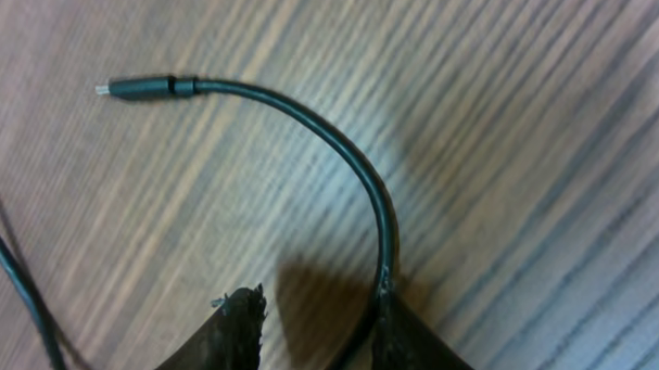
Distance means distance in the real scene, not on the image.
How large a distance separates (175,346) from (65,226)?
0.216 feet

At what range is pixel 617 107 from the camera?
86 millimetres

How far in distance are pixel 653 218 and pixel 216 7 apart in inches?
5.36

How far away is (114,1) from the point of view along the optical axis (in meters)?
0.12

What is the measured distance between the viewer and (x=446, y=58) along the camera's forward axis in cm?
9.6

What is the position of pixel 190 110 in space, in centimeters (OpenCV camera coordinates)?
(-4.7, -2.6, 11.9)

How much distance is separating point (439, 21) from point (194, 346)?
0.320 feet

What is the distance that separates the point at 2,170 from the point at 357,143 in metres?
0.15

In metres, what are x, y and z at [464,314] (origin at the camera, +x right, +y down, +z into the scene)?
(0.037, 0.036, 0.098)

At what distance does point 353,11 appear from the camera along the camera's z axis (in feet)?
0.34

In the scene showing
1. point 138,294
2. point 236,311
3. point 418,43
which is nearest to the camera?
point 236,311

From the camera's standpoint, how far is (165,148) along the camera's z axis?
0.12 metres

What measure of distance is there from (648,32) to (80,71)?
178 mm

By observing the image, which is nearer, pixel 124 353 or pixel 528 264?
pixel 528 264

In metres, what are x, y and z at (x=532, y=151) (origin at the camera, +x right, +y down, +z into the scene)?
(0.053, -0.009, 0.092)

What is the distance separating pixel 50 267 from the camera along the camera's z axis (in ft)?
0.46

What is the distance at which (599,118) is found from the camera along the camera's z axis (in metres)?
0.09

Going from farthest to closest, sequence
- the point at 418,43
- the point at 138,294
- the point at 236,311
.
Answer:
the point at 138,294 > the point at 418,43 > the point at 236,311

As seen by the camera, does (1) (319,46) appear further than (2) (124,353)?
No

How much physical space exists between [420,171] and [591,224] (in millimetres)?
43

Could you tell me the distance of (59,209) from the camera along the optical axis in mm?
137

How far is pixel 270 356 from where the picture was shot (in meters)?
0.12

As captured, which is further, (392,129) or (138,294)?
(138,294)
